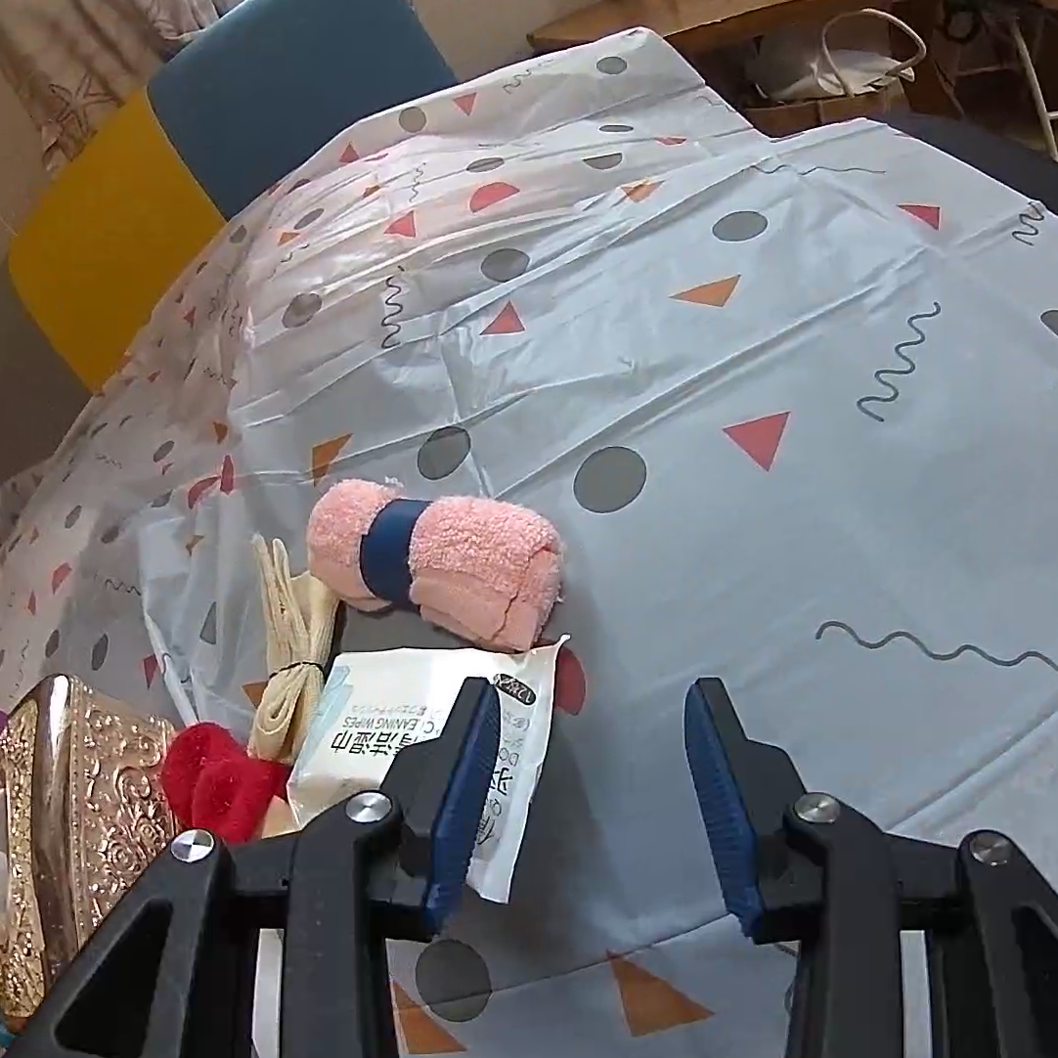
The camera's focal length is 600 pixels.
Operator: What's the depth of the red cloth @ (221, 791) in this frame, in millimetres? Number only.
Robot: 200
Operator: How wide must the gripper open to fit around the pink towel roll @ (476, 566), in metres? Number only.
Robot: 0.044
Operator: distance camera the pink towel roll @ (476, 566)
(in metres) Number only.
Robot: 0.202
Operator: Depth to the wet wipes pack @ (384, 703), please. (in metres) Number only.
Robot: 0.187
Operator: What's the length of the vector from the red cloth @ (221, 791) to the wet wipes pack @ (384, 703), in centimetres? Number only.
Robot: 10.1
